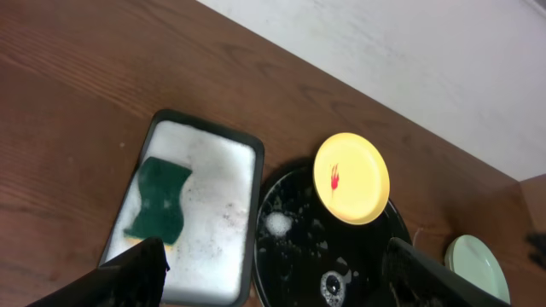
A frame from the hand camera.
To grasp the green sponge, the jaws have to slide left.
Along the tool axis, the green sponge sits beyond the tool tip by 21.8 cm.
